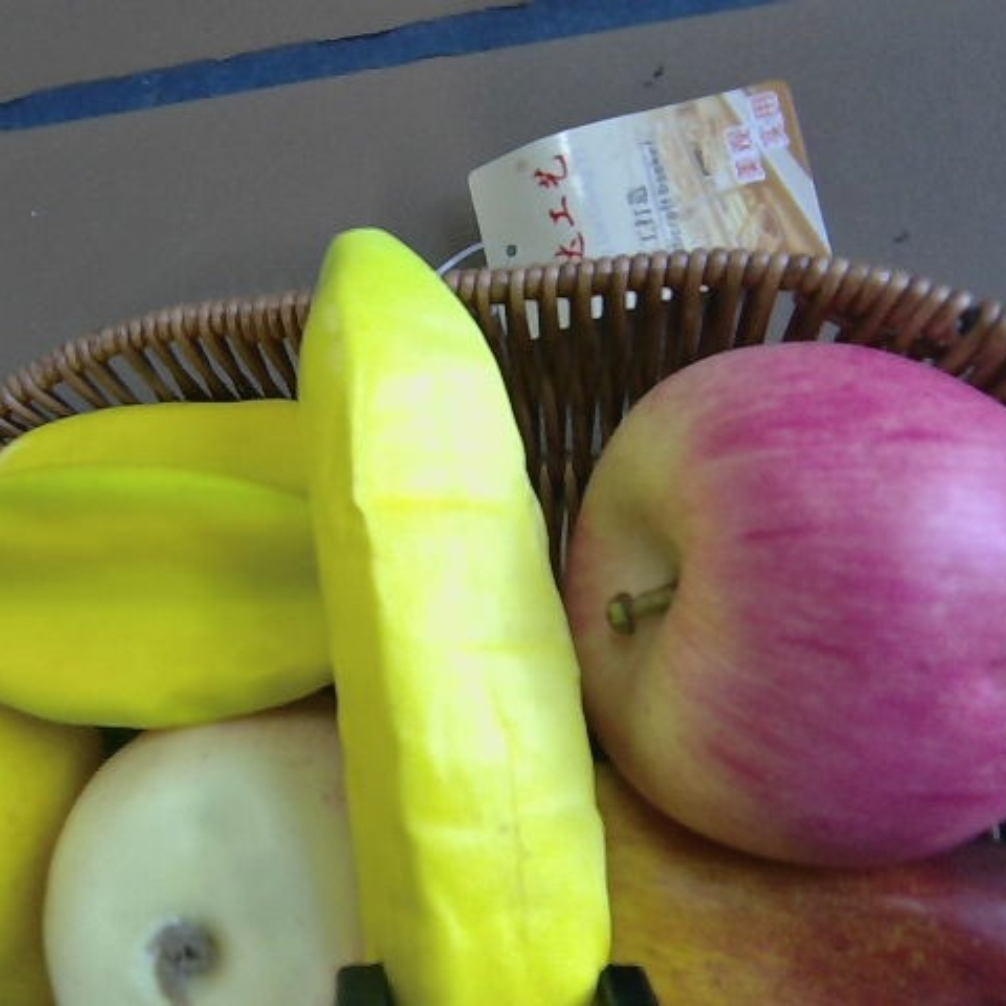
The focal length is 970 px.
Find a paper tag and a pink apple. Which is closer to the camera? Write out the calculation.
Paper tag: at (709, 172), depth ≈ 21.3 cm
Pink apple: at (841, 692), depth ≈ 12.6 cm
Depths: 12.6 < 21.3
Closer: pink apple
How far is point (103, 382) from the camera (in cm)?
21.7
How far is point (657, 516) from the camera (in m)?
0.149
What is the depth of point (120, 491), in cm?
17.4
